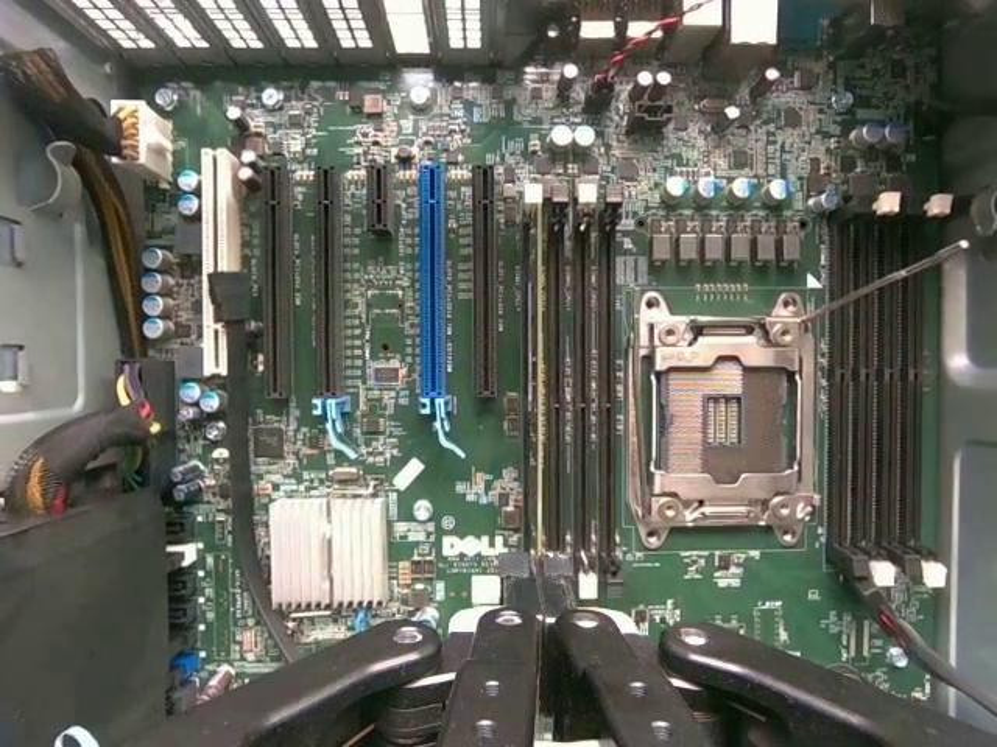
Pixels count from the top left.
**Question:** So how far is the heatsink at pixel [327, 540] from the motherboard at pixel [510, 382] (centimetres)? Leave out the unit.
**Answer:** 9.6

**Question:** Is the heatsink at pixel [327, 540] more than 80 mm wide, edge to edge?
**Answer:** No

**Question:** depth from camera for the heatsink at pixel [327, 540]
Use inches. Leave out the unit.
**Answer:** 9.6

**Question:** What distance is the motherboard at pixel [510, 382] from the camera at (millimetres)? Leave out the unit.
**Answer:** 251

